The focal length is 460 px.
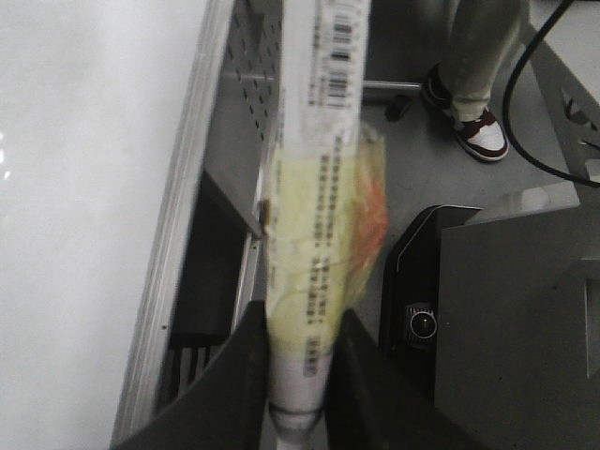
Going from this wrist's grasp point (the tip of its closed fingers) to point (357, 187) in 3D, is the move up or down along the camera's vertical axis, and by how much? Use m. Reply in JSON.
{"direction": "up", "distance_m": 0.037}

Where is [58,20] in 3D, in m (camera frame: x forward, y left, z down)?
(0.236, 0.122, -0.094)

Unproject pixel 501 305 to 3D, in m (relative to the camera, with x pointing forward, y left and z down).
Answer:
(0.639, -0.275, 0.136)

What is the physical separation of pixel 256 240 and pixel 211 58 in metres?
0.407

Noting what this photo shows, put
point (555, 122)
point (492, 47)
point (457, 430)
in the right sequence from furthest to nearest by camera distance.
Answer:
1. point (492, 47)
2. point (555, 122)
3. point (457, 430)

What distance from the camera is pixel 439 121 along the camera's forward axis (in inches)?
46.17

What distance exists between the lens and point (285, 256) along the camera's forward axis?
0.303 ft

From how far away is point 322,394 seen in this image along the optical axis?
0.104 meters

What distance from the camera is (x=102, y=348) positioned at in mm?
236

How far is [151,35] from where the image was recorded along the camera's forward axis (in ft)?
0.896

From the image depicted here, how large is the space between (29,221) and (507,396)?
1.936ft

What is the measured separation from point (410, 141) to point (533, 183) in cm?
30.7

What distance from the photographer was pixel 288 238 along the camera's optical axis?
0.299 feet

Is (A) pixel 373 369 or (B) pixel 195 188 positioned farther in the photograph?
(B) pixel 195 188

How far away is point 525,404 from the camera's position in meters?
0.560

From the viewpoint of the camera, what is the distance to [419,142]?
1.162 m

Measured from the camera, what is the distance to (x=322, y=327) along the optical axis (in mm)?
97

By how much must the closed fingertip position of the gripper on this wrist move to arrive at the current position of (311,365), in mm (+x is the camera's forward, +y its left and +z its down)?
(-18, -3, 1)

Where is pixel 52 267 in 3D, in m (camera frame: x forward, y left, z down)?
(0.223, 0.118, 0.029)

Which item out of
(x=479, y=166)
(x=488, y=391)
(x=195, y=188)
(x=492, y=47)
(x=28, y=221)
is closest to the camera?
(x=28, y=221)

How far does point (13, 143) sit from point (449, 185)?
40.67 inches

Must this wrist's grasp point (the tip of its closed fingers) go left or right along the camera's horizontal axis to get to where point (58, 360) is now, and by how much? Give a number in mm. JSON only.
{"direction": "left", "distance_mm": 114}

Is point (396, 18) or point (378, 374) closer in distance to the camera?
point (378, 374)

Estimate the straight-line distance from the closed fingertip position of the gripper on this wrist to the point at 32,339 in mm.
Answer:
159

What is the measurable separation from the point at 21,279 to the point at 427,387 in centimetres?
75.8

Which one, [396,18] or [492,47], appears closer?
[492,47]

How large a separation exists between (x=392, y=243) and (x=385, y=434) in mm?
1050
